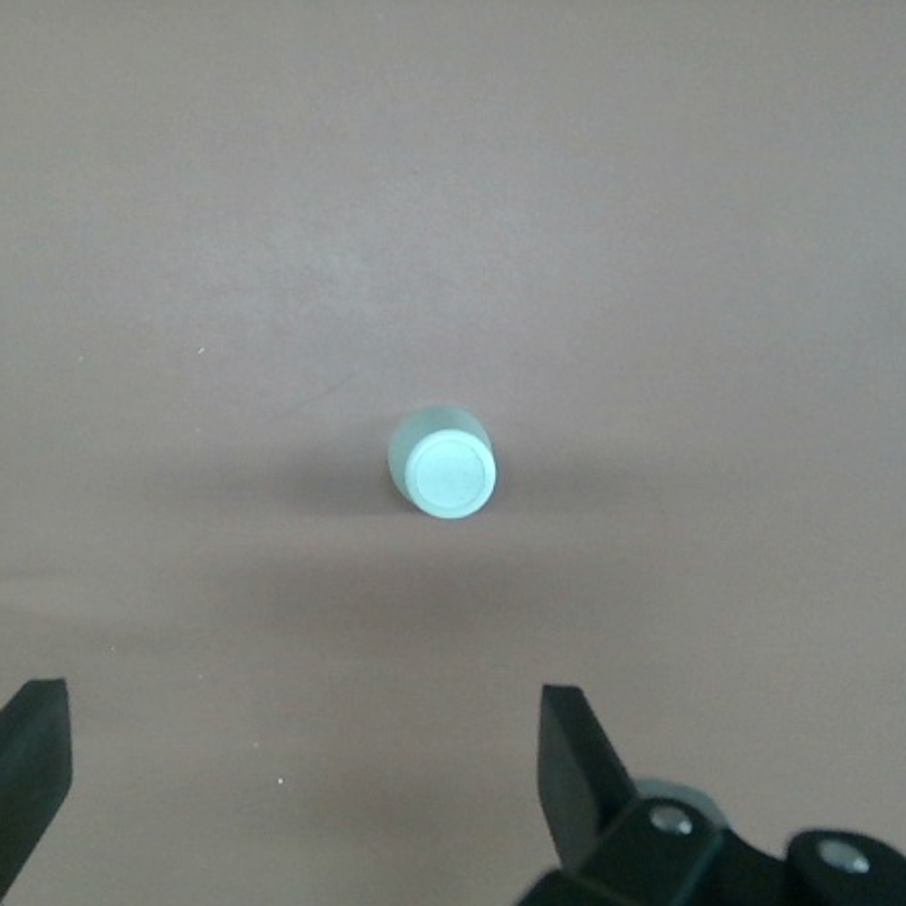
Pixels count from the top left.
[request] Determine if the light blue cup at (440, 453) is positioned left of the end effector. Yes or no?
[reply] No.
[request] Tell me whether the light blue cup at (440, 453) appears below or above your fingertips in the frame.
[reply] Above.
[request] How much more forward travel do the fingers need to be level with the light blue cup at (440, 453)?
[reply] About 13.1 inches.
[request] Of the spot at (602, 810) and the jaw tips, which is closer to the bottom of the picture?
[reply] The spot at (602, 810).
